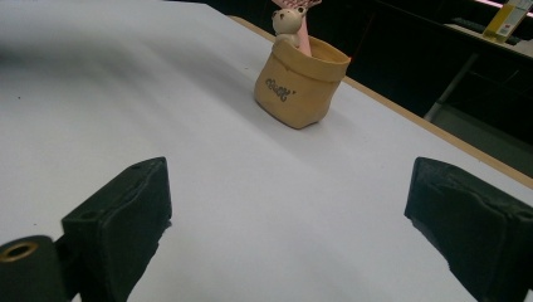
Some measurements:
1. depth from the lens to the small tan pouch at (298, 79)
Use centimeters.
About 26.0 centimeters
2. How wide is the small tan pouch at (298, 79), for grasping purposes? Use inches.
About 2.9 inches
